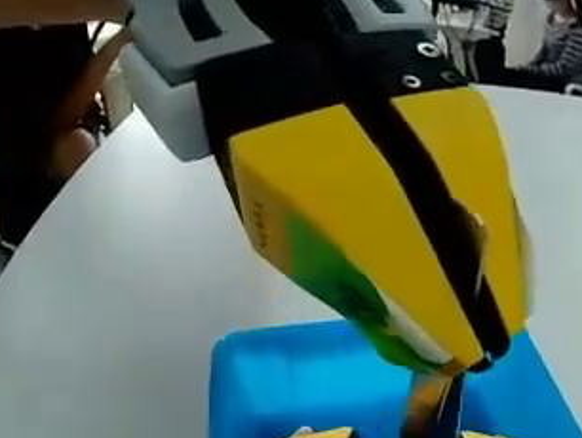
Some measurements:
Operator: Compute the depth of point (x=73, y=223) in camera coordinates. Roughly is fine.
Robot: That's 346 mm.
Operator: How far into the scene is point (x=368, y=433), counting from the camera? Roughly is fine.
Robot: The depth is 158 mm.
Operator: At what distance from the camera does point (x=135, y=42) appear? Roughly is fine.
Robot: It's 83 mm away.
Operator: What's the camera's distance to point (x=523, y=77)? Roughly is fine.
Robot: The camera is 1779 mm from point (x=523, y=77).
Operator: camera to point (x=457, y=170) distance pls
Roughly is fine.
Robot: Depth: 64 mm.
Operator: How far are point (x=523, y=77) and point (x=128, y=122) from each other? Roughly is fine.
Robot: Roughly 1974 mm.
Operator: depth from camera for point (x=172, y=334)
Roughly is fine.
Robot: Around 225 mm.
